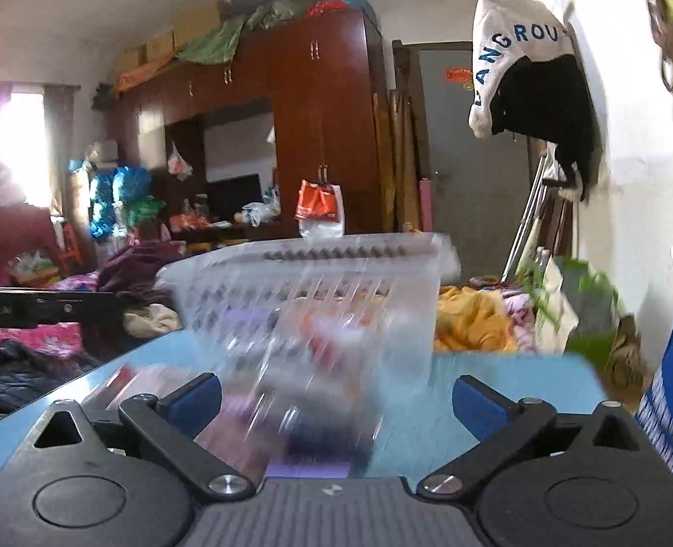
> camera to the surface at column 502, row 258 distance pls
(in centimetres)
Roughly 250 centimetres.
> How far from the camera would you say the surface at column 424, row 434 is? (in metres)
Roughly 0.26 metres.
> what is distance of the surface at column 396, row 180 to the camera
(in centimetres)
Roughly 267 centimetres.
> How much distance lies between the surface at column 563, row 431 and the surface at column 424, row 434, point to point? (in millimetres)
Roughly 207 millimetres.
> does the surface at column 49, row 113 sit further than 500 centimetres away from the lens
No.
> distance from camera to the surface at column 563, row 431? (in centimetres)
Roughly 7 centimetres.
